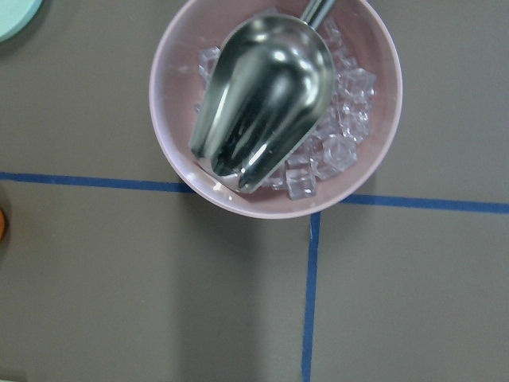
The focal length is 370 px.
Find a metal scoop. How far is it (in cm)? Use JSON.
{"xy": [269, 91], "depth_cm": 30.1}
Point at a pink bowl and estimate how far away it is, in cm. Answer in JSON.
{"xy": [203, 23], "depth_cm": 32.4}
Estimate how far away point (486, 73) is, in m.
0.369
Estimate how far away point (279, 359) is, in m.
0.383
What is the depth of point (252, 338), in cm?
38.6
